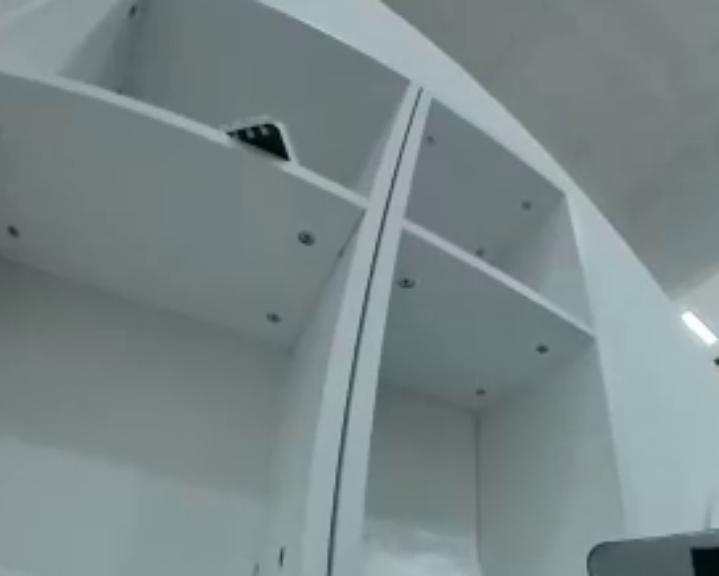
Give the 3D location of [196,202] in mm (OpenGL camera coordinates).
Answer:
(-140, 77, -375)

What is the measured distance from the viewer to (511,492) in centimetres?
41.7

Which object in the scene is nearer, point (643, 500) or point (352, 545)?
point (352, 545)

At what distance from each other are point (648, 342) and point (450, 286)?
1057 millimetres

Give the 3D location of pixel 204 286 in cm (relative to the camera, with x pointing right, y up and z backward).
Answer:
(-16.2, 0.6, -45.0)

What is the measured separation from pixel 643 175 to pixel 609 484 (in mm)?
4471

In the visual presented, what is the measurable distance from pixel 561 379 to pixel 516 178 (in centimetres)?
33.2

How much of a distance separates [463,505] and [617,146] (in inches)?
167.99

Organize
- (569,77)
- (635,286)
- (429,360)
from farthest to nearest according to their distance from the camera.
(569,77), (635,286), (429,360)

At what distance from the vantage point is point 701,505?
0.688m

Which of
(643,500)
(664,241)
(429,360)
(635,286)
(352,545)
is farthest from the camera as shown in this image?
(664,241)

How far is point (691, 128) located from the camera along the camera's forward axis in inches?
124.15

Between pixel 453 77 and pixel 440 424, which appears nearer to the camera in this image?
pixel 440 424

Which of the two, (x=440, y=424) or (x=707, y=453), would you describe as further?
(x=707, y=453)

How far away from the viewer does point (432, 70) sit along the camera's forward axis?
1.404 metres

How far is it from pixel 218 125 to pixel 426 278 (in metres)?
0.440

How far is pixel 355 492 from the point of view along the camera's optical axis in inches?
8.10

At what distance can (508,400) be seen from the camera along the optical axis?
0.502 m

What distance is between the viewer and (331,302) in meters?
0.334

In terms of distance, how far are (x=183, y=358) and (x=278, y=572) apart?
0.294m

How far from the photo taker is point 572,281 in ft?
1.599

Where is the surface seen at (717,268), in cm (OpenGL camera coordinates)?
(364.5, 51.8, -327.3)

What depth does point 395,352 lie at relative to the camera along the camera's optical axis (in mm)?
486
